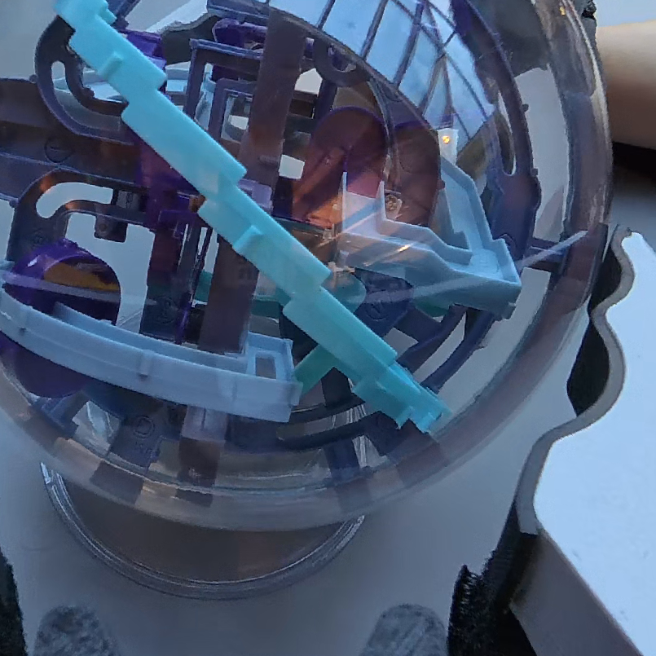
* **farthest of the spot at [32, 636] and the spot at [178, 397]:** spot at [32, 636]
* **the spot at [280, 1] depth (m):** 0.107
* **the spot at [354, 499] camera distance (m):** 0.124
* **depth to the spot at [307, 556] (m):** 0.202
* **proximity winner the spot at [595, 455] vs the spot at [235, 644]:** spot at [595, 455]
* **true distance the spot at [280, 1] to the spot at [32, 636] (m):** 0.163
* **3D distance between the spot at [354, 499] and the spot at [307, 556] (m):** 0.087
